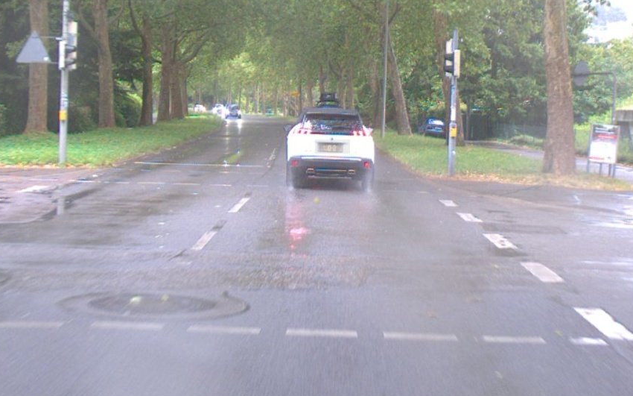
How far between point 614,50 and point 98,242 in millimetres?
63593

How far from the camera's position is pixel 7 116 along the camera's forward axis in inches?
2220

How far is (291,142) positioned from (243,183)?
4.95 ft

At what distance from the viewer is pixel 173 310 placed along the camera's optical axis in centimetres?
929

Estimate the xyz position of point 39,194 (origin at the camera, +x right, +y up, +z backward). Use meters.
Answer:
(-4.75, 0.07, -20.91)

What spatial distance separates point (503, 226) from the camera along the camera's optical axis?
55.1ft

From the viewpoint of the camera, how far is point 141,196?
20.7m

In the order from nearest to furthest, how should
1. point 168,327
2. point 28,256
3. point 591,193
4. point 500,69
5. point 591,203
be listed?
point 168,327 < point 28,256 < point 591,203 < point 591,193 < point 500,69

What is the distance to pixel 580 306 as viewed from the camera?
10.1m

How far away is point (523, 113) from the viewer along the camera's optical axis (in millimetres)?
69631

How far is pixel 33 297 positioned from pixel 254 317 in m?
1.96

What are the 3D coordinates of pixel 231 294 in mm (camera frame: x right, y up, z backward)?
(-710, -769, -10171)

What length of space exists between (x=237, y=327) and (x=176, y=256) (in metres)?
3.83

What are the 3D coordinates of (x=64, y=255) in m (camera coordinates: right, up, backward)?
(-2.60, -0.56, -12.66)

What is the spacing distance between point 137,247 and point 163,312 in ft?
14.1

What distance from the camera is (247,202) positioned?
19684 millimetres

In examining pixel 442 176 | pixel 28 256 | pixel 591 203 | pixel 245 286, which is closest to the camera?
pixel 245 286

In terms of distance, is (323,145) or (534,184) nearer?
(323,145)

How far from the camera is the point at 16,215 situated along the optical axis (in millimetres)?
16769

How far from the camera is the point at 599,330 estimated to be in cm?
906

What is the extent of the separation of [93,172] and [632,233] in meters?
14.1

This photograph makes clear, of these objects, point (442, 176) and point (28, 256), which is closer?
point (28, 256)

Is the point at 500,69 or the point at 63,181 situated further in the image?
the point at 500,69
